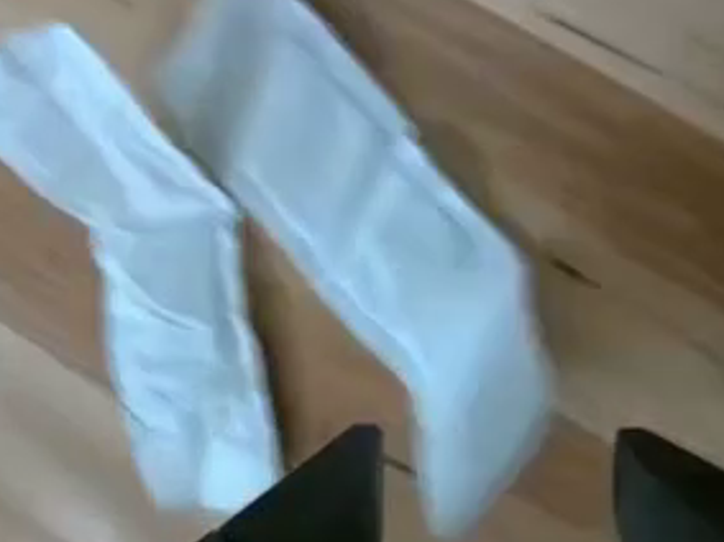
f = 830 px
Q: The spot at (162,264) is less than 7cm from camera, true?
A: No.
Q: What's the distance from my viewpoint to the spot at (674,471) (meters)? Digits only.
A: 0.084
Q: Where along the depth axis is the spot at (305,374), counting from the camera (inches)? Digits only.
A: 5.2
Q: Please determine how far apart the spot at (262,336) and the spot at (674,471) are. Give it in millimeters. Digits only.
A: 70
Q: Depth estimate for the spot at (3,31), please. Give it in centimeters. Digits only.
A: 14.3
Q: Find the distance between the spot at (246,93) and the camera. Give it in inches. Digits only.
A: 4.9
